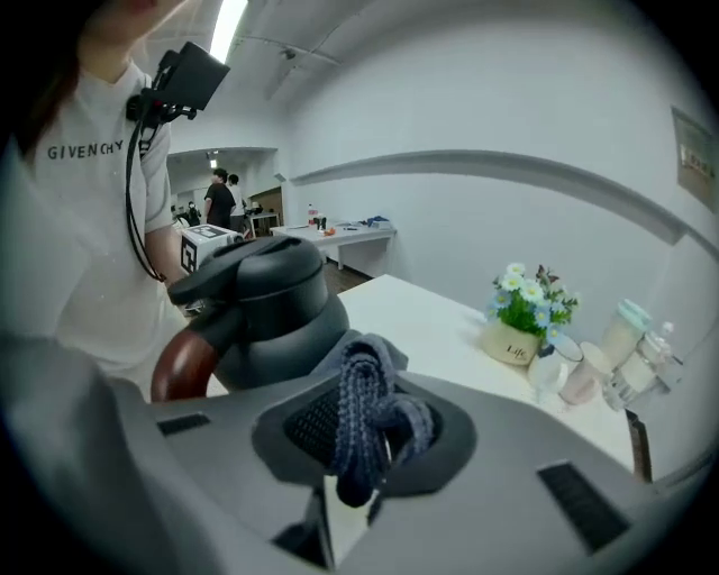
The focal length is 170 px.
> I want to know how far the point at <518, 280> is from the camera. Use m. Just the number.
0.22
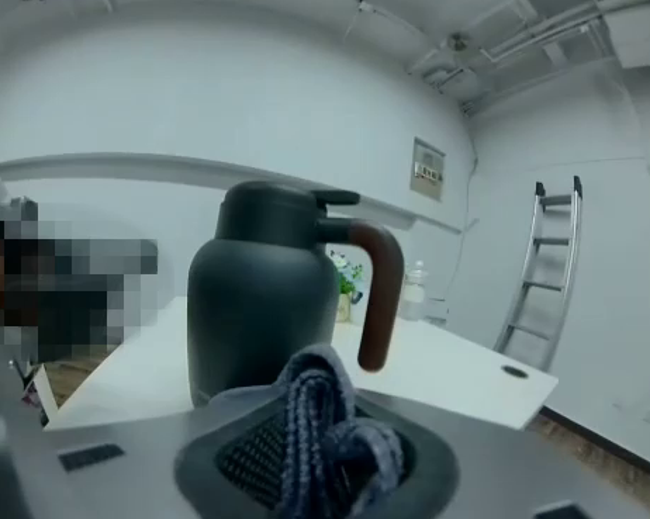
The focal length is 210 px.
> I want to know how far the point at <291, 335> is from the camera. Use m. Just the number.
0.14
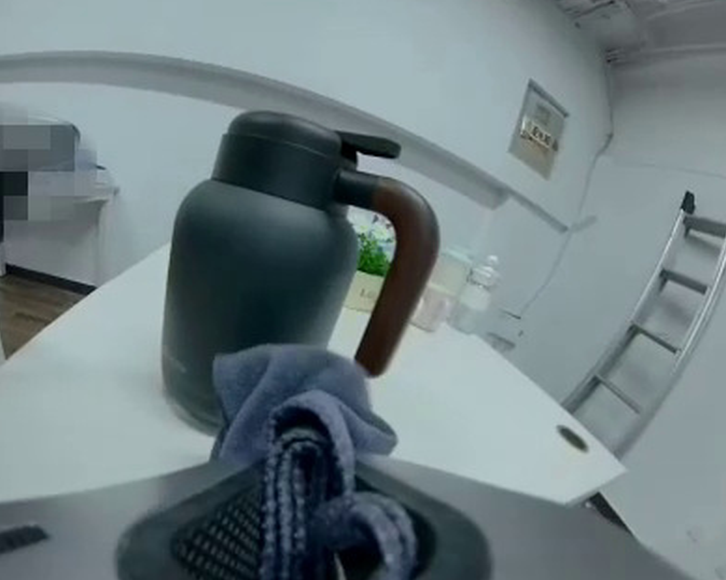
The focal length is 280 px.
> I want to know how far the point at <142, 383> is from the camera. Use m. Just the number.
0.19
